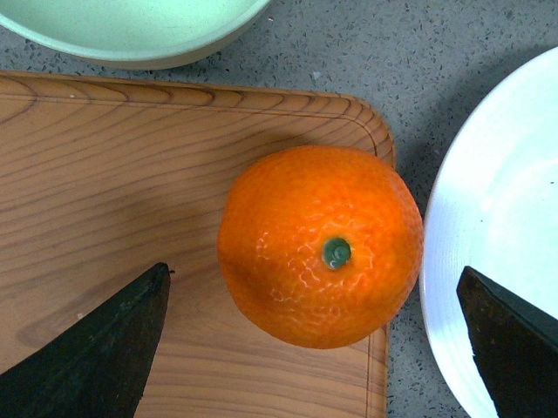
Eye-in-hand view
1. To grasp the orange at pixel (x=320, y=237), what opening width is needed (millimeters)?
about 69 mm
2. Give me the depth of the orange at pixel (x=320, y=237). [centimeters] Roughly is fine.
about 10 cm
